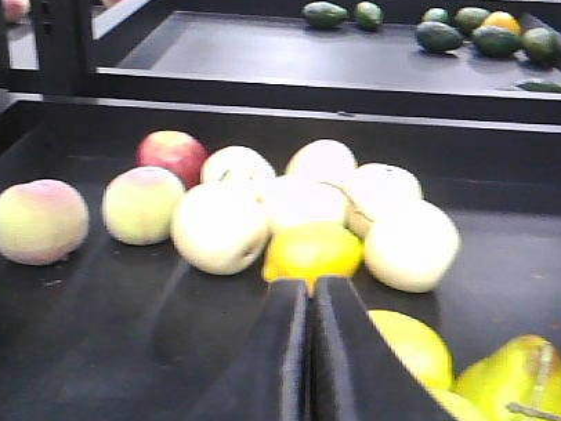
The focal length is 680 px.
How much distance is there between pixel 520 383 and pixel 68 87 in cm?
65.0

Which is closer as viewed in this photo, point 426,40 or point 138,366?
point 138,366

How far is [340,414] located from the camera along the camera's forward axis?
0.257 ft

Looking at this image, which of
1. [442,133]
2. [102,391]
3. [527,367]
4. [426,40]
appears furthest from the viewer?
[426,40]

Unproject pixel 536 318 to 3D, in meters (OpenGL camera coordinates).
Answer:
(0.218, -0.092, -0.586)

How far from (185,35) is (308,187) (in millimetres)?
805

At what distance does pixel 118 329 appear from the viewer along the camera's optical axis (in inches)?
22.15

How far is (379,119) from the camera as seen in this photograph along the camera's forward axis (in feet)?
2.64

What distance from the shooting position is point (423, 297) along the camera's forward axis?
23.93 inches

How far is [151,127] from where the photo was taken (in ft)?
2.71

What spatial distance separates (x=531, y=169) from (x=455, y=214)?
13.8 centimetres

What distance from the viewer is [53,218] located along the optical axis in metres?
0.61

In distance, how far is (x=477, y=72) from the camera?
4.004 feet

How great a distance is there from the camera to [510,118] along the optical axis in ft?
2.94

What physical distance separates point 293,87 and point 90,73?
0.26 m

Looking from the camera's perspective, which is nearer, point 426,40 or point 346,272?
point 346,272

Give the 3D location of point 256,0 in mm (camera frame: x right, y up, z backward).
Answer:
(-56, 479, -1529)

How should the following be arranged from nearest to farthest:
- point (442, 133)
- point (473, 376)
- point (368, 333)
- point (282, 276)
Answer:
point (368, 333) → point (473, 376) → point (282, 276) → point (442, 133)

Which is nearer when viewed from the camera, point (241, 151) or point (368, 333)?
point (368, 333)

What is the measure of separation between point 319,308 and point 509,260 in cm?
60.2

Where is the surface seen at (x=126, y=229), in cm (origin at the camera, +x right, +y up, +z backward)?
(-14.4, -1.8, -65.1)

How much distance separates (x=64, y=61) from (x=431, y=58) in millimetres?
726

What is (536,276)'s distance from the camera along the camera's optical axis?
0.64 meters
